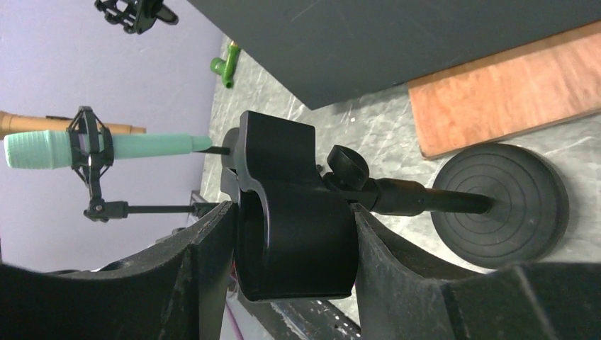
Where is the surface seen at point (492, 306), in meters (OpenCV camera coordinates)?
(0.024, 0.018, 0.039)

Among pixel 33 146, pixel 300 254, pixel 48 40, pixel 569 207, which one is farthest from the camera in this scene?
pixel 48 40

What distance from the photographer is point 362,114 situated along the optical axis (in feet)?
1.33

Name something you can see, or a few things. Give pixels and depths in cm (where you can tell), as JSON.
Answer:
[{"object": "green microphone", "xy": [49, 149], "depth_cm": 33.9}, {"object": "black clip", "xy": [283, 177]}, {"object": "stand", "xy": [425, 199], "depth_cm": 20.5}]

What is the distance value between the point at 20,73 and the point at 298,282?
2.595ft

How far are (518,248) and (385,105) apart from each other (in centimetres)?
20.8

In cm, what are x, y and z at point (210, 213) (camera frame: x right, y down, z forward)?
(-3.8, 1.8, 12.4)

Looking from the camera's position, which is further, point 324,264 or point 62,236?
point 62,236

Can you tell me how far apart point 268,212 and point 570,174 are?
0.826 feet

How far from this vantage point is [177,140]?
0.44 m

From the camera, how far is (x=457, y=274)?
0.208ft

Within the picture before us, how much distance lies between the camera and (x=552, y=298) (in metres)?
0.03

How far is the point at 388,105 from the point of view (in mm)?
375

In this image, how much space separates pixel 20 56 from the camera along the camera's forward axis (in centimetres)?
60.7

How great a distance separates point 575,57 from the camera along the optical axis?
229mm

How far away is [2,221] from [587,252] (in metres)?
0.95

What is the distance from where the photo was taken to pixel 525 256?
24.2cm

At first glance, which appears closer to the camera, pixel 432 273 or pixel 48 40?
pixel 432 273
